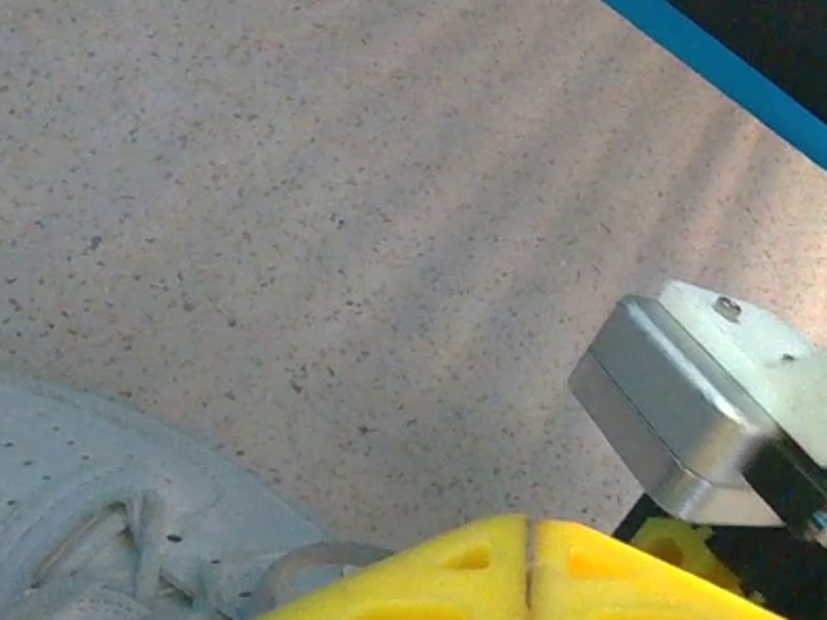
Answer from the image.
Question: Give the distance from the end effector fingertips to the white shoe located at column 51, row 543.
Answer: Estimated at 15.5 centimeters.

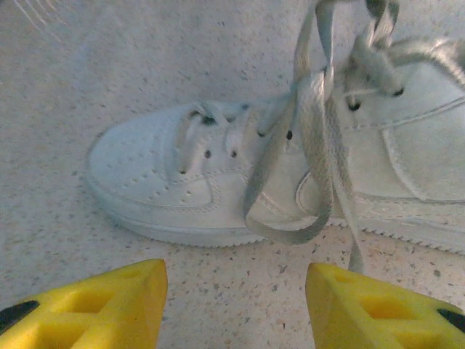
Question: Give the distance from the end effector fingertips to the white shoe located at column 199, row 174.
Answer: Estimated at 5.6 centimeters.

